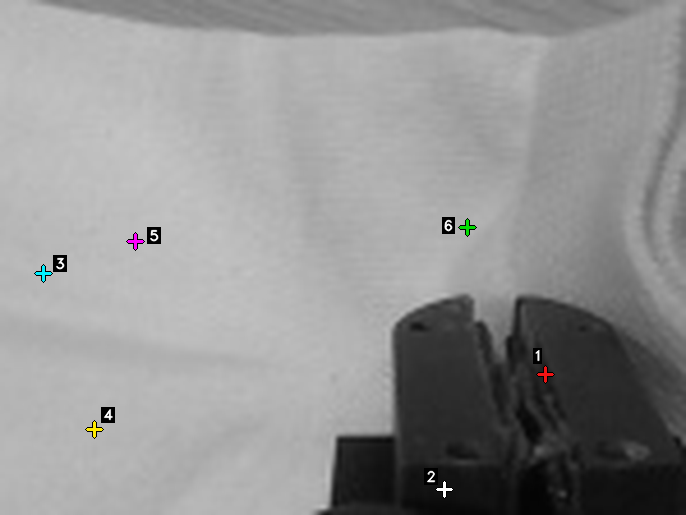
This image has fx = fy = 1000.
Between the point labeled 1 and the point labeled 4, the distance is 2.1 in.
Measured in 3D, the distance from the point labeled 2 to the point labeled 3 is 3.2 in.
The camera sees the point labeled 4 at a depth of 4.4 in.
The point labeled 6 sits 4.3 in from the camera.
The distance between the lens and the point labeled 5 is 5.2 in.
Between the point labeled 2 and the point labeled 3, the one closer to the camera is the point labeled 2.
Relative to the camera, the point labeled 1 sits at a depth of 3.3 in.
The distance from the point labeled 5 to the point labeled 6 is 1.8 in.
